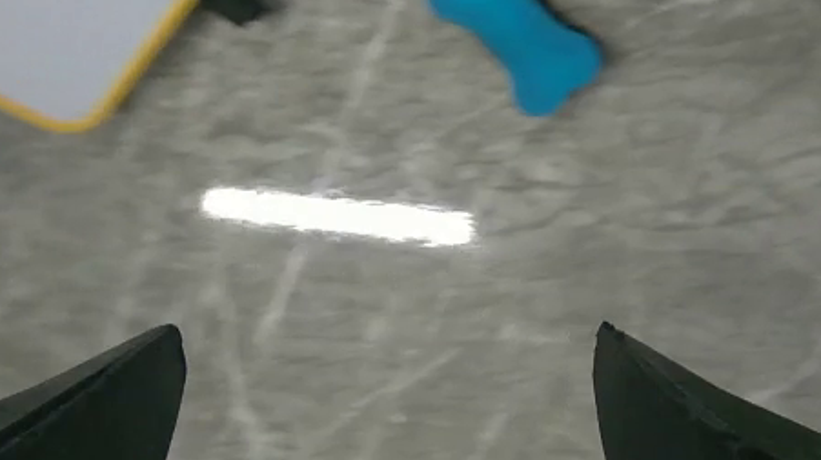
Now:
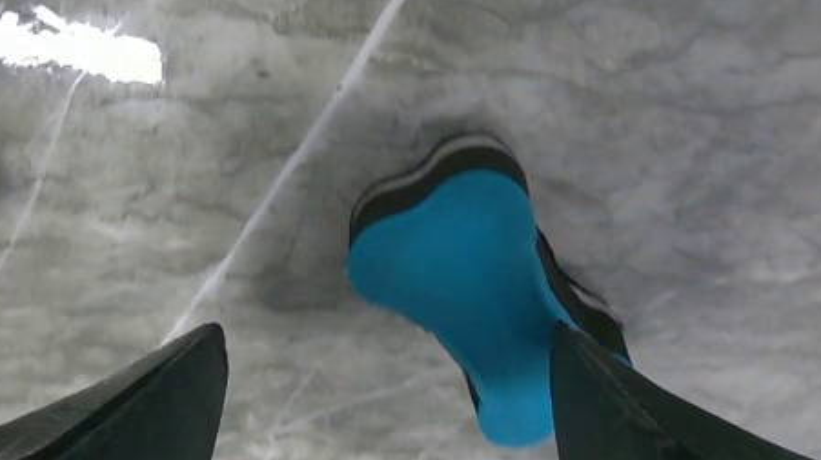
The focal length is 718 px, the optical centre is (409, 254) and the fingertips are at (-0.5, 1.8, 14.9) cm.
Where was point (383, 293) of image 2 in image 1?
[445, 6]
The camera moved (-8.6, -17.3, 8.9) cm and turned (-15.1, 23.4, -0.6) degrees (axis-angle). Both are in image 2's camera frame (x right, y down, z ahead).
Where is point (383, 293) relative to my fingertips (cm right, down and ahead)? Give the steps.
Same point in image 1: (445, 6)
Lens distortion: small
Corrected for the turn = (445, 6) rotated by (15.1, -23.4, 0.6) degrees = (125, -265)
Shift in y = -265 - 293 = -558 px
Pixels from centre = -265 - 254 = -519 px
Depth = (focal length · move down - pixels from centre · move ahead) / shift = (718 · (-17.3) - (-519) · 8.9) / (-558) = (-12421.4 - (-4619.1)) / (-558) = -7802.3 / (-558) = 14.0 cm
Right of the camera = (x - centre x) · depth / focal length = (383 - 409) · 14.0 / 718 = -0.5 cm
Down from the camera = (y - centre y) · depth / focal length = (293 - 254) · 14.0 / 718 = 0.8 cm
From the fingertips = (right, down, depth) - fingertips = (-0.5, 0.8, 14.0) - (-0.5, 1.8, 14.9) = (0.0, -1.0, -0.9) cm
Would closing now pinch that exact spot? maybe
